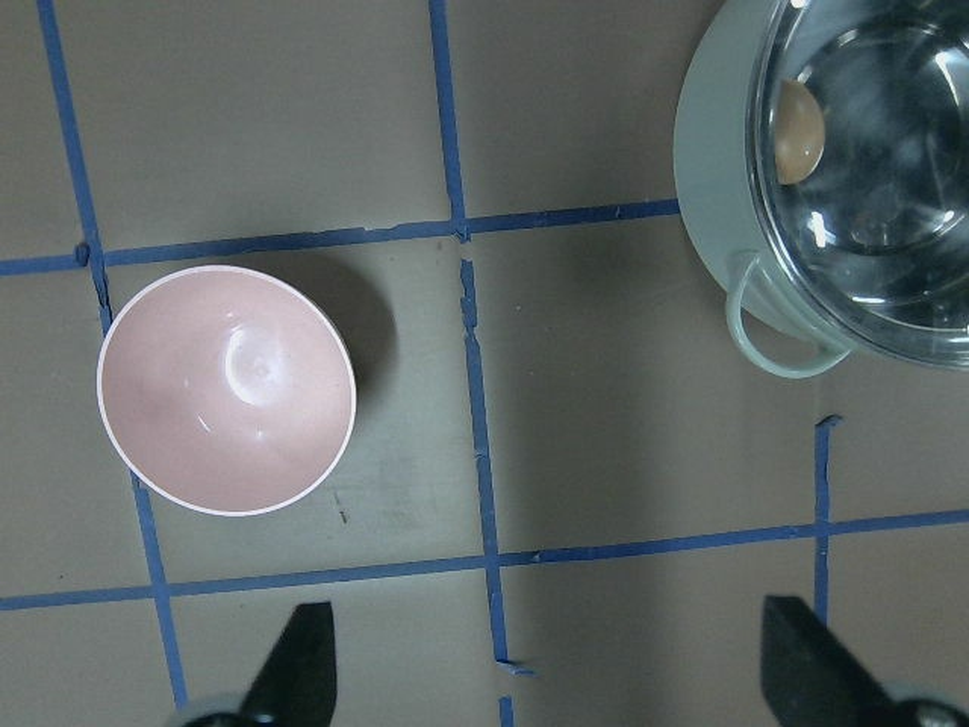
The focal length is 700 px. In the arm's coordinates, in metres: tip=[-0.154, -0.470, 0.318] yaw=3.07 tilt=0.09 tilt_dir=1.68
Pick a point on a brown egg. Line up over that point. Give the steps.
Brown egg: pixel (798, 124)
Going straight down, the gripper lands at: (499, 359)
Error right in the picture ~ 0.165 m
Error up in the picture ~ 0.142 m
Picture right, in the arm's axes = (cos(yaw), sin(yaw)) = (cos(3.07), sin(3.07)) = (-0.997, 0.072)
Picture up, in the arm's axes = (-sin(yaw), cos(yaw)) = (-0.072, -0.997)
Move = error right * picture right + error up * picture up = 0.165 * (-0.997, 0.072) + 0.142 * (-0.072, -0.997) = (-0.175, -0.130) m
New position = tip + move = (-0.154, -0.470) + (-0.175, -0.130) = (-0.329, -0.600) m
Length of the move = sqrt((-0.175)**2 + (-0.130)**2) = 0.218 m
Already lined up (within 0.02 m)? 0.218 >= 0.02, so no
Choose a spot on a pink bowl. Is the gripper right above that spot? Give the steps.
Pink bowl: pixel (227, 390)
Going straight down, the gripper lands at: (499, 359)
Error right in the picture ~ -0.181 m
Error up in the picture ~ -0.017 m
Picture right, in the arm's axes = (cos(yaw), sin(yaw)) = (cos(3.07), sin(3.07)) = (-0.997, 0.072)
Picture up, in the arm's axes = (-sin(yaw), cos(yaw)) = (-0.072, -0.997)
Move = error right * picture right + error up * picture up = -0.181 * (-0.997, 0.072) + (-0.017) * (-0.072, -0.997) = (0.182, 0.004) m
New position = tip + move = (-0.154, -0.470) + (0.182, 0.004) = (0.028, -0.466) m
Length of the move = sqrt(0.182**2 + 0.004**2) = 0.182 m
Lined up (within 0.02 m)? 0.182 >= 0.02, so no
